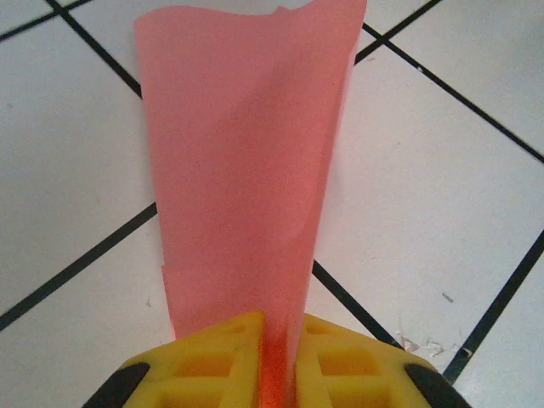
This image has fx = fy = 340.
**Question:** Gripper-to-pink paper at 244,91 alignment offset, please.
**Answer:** 0.012 m left, 0.054 m up

